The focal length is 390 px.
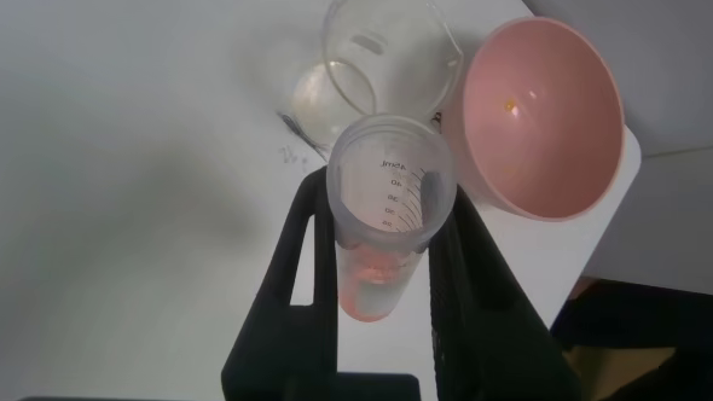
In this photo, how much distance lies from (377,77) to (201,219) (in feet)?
0.57

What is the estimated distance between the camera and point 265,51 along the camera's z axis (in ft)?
0.95

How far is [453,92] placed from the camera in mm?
278

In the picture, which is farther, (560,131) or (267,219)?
(560,131)

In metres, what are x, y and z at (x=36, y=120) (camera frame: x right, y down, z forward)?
(-0.200, -0.050, 0.238)

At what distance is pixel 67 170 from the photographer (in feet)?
0.80

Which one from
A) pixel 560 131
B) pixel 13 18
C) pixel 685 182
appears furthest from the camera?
pixel 685 182

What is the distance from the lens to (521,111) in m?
0.35

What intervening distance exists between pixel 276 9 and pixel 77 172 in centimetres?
18.0

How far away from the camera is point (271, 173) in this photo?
0.943 feet

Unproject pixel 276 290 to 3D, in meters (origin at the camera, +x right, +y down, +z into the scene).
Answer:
(-0.017, 0.019, 0.081)

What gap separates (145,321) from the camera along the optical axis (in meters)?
0.26

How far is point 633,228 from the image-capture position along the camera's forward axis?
603 mm

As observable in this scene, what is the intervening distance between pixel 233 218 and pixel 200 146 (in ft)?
0.18

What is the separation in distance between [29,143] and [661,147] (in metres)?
0.57

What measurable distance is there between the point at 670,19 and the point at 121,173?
43.1 centimetres

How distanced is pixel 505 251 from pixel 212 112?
273 mm

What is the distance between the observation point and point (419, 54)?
0.25 m

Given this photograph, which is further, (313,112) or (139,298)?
(313,112)

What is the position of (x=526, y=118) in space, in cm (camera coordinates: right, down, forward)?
(15.0, -7.2, 34.9)

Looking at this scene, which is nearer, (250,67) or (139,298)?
(139,298)

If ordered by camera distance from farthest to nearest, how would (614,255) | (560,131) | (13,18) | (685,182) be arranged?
1. (614,255)
2. (685,182)
3. (560,131)
4. (13,18)

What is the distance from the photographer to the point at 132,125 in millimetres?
257
